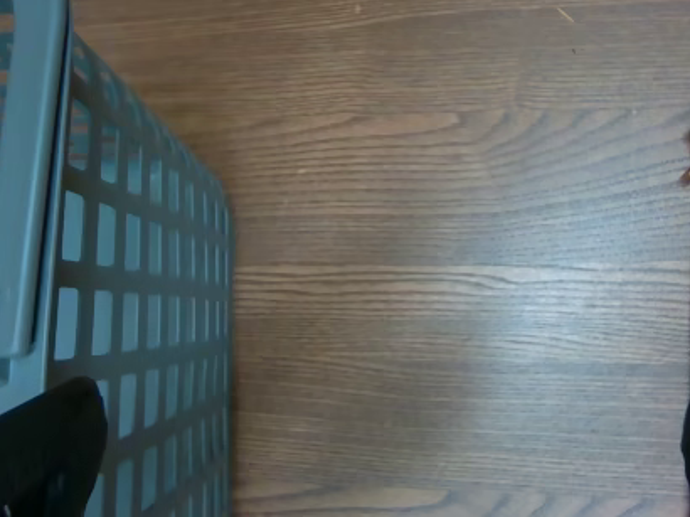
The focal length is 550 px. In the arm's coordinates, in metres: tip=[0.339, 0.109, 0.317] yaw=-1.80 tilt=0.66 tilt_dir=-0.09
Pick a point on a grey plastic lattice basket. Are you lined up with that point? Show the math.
Grey plastic lattice basket: at (37, 216)
Spot straight below the gripper: (430, 347)
Error right in the picture ≈ -0.106 m
Error up in the picture ≈ 0.045 m
Picture right, in the arm's axes = (cos(yaw), sin(yaw)) = (cos(-1.80), sin(-1.80)) = (-0.227, -0.974)
Picture up, in the arm's axes = (-sin(yaw), cos(yaw)) = (0.974, -0.227)
Move = error right × picture right + error up × picture up = -0.106 × (-0.227, -0.974) + 0.045 × (0.974, -0.227) = (0.068, 0.093) m
Goal = tip + move = (0.339, 0.109) + (0.068, 0.093) = (0.407, 0.202) m
Length of the move = √(0.068² + 0.093²) = 0.115 m
Lined up (within 0.02 m)? 0.115 ≥ 0.02, so no
